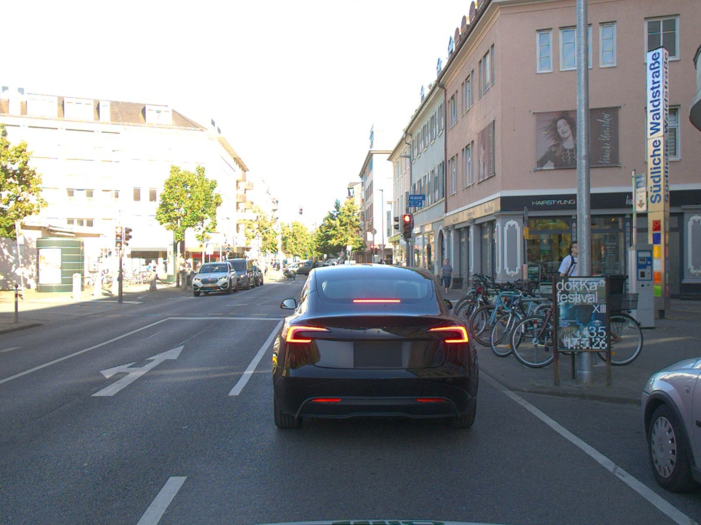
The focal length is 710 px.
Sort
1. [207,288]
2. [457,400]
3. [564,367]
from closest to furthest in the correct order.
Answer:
1. [457,400]
2. [564,367]
3. [207,288]

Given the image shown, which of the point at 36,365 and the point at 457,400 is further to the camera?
the point at 36,365

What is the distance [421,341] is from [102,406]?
376cm

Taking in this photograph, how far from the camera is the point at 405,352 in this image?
5778mm

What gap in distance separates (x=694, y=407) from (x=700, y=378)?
0.18 meters

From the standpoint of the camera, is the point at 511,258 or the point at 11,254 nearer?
the point at 511,258

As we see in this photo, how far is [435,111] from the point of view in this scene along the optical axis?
43.7 m

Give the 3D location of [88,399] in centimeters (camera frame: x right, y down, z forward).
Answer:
(-290, 145, 786)

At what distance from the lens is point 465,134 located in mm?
34522

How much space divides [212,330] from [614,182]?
17.0 metres

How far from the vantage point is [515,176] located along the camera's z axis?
27.3m

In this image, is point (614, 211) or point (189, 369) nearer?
point (189, 369)

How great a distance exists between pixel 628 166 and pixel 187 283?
25545 mm

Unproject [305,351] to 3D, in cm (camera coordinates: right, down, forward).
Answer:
(-37, 70, 587)

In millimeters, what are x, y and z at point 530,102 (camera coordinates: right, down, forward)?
(6902, -5854, 27092)

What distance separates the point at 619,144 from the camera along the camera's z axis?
26.0 meters

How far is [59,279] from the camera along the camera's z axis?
36.2 m

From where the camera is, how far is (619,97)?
26.1 metres

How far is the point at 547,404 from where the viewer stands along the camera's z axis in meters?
7.55

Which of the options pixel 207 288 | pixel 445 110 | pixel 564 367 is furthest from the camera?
pixel 445 110

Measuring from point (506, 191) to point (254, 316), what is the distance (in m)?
12.3

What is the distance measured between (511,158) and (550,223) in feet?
18.9

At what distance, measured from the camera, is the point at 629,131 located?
25.9m
